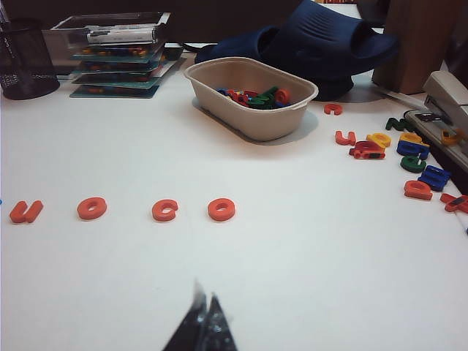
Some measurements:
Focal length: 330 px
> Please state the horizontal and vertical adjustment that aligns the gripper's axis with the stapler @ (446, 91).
right: 233 millimetres; down: 33 millimetres
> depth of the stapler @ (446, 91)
370 millimetres
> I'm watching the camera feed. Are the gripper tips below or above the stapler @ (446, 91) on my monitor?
below
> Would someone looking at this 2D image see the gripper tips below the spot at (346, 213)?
yes
